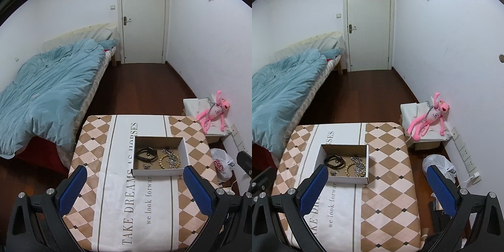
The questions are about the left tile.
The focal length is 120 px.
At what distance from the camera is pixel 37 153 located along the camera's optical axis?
0.546 metres

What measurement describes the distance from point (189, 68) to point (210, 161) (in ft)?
4.669

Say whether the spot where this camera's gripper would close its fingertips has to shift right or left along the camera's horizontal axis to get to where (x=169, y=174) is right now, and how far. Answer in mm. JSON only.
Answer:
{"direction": "right", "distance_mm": 132}

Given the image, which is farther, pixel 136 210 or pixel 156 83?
pixel 156 83

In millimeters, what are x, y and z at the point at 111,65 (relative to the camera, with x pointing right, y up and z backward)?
(-312, 1268, -2248)

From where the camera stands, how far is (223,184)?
62.7 cm

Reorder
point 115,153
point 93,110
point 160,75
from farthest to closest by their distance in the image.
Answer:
point 160,75 → point 93,110 → point 115,153

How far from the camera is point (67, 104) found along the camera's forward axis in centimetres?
48.8

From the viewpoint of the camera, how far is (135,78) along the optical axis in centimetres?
178.1

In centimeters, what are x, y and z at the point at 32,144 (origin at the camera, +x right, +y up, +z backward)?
(-51.3, -9.3, -50.1)

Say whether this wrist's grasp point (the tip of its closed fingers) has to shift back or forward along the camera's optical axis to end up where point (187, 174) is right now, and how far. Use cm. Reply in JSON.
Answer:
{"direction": "back", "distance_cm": 3.4}

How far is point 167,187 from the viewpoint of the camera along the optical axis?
34.1cm

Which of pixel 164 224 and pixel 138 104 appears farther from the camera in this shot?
pixel 138 104

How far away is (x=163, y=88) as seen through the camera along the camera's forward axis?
155.2cm

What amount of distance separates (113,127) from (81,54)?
1099 mm

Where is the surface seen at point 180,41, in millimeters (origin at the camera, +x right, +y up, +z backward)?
(805, 1331, -1357)

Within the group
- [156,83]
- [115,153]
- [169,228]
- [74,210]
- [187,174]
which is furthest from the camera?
[156,83]

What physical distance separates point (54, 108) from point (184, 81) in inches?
67.35

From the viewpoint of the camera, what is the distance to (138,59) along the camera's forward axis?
2.198 m

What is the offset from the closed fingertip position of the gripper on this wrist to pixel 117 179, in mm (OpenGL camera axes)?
(-38, -140, -246)

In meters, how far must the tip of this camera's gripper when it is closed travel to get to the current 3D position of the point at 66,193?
0.080

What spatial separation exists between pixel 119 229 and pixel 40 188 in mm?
891

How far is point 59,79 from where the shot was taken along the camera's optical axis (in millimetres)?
718

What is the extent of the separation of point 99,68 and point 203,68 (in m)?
1.085

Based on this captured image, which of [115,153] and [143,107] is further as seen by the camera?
[143,107]

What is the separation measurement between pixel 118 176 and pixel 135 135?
187mm

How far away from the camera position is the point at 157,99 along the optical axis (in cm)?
138.9
